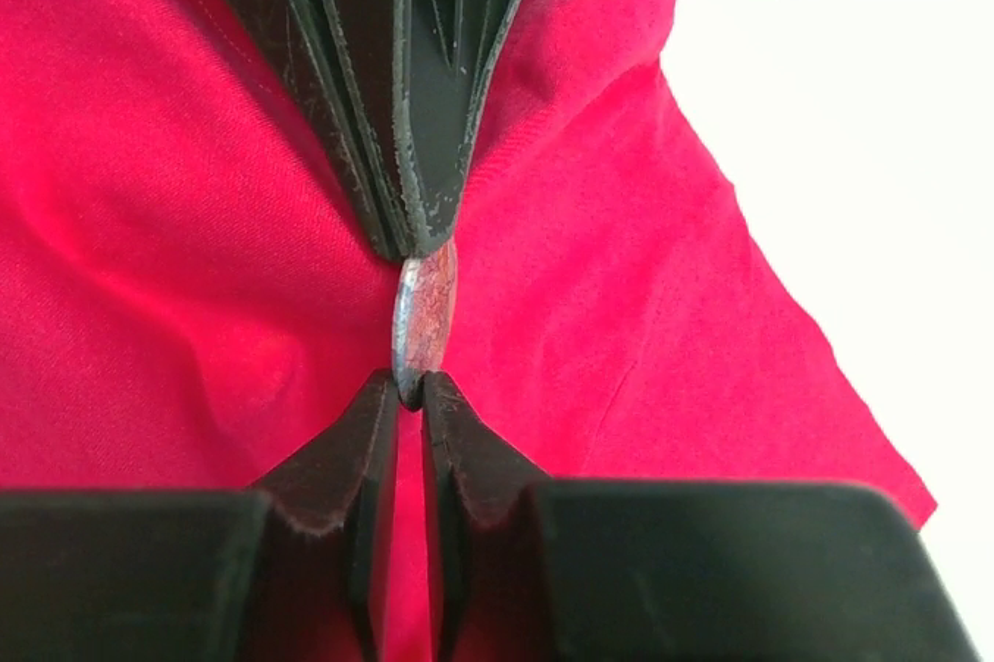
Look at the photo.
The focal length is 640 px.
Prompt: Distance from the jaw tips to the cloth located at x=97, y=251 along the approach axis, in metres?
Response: Looking down the gripper's axis, the fingertips are behind the cloth located at x=97, y=251 by 0.031 metres.

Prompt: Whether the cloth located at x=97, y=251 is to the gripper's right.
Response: no

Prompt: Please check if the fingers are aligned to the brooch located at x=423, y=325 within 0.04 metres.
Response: yes

